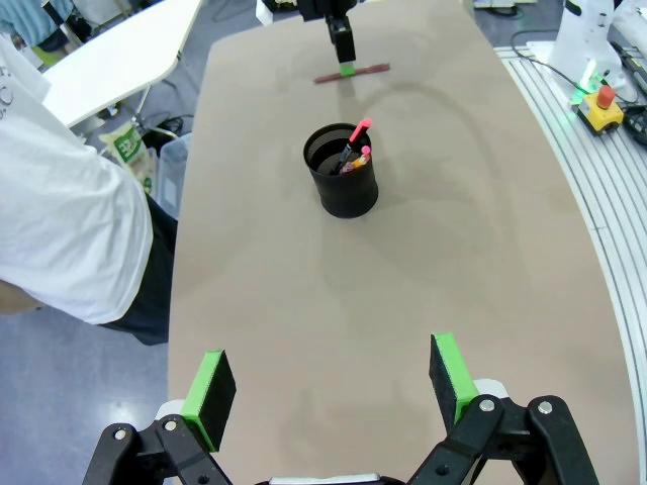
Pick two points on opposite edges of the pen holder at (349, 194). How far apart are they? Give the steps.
True span ≈ 12.7 cm
Opposite edges: (325, 126), (360, 216)
Span in the image = √((360 - 325)² + (216 - 126)²) = 97 px
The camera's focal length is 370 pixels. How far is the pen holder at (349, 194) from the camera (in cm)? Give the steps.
Depth = focal length × true span / span in the image = 370 × 12.7 / 97 = 48.4 cm
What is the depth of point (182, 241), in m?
0.54
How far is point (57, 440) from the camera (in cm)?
144.5
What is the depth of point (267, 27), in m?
0.76
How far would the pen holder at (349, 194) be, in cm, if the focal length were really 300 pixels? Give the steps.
Depth = focal length × true span / span in the image = 300 × 12.7 / 97 = 39.3 cm
